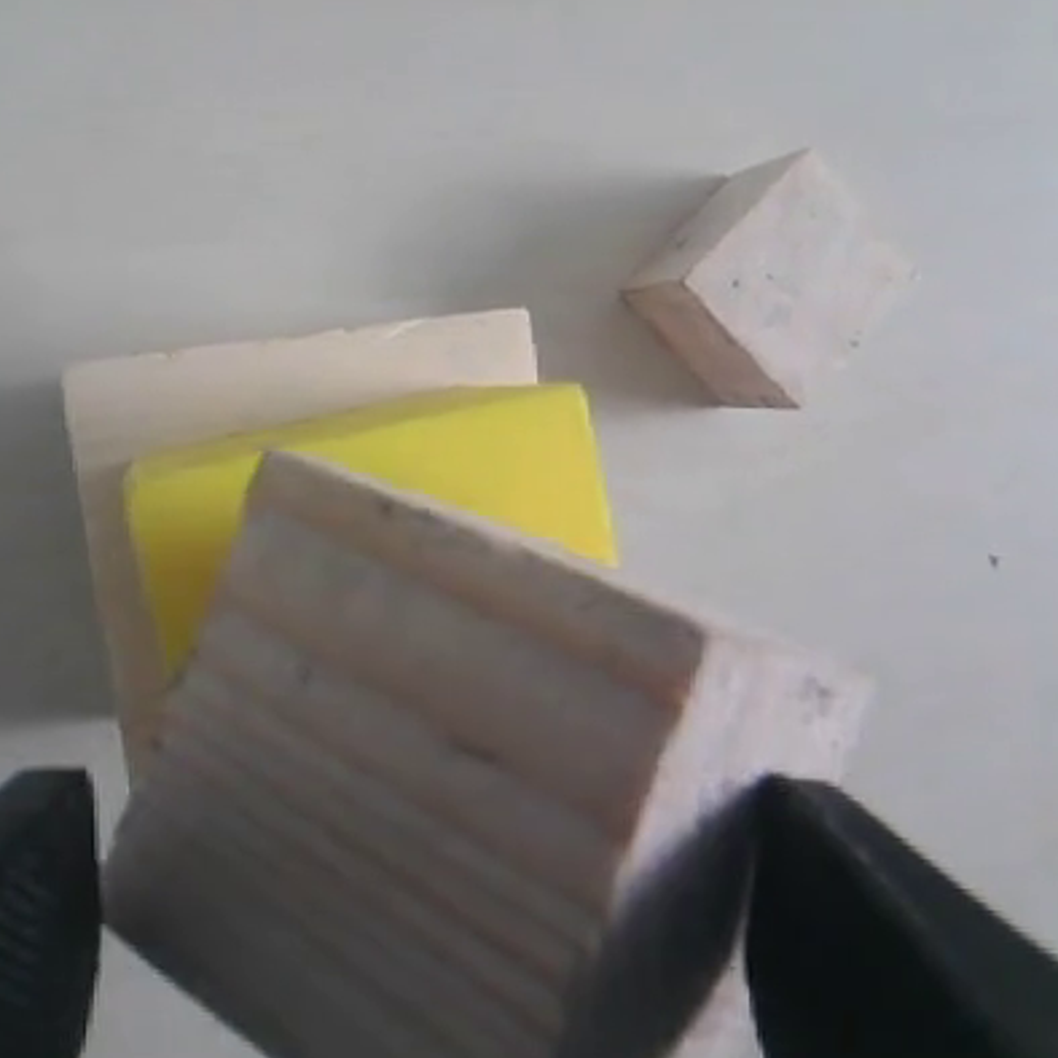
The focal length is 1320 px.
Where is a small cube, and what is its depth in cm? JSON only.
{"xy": [780, 277], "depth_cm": 27.7}
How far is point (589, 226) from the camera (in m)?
0.308
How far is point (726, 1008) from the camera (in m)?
0.123
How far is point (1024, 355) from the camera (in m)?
0.331
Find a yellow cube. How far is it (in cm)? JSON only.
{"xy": [498, 452], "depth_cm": 16.8}
